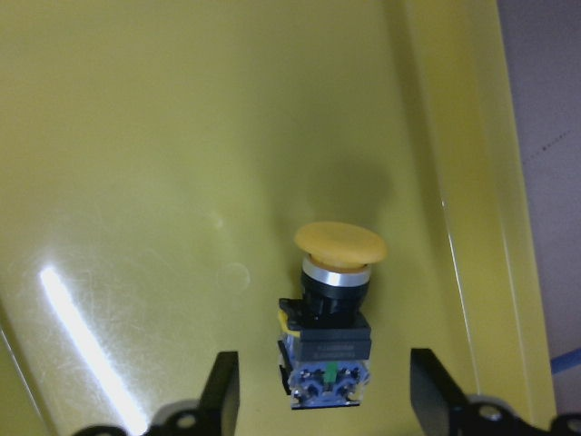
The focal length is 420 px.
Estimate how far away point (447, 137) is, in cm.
20.0
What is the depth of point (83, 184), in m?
0.189
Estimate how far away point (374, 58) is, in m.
0.193
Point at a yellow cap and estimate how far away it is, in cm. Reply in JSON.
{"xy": [339, 245], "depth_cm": 17.2}
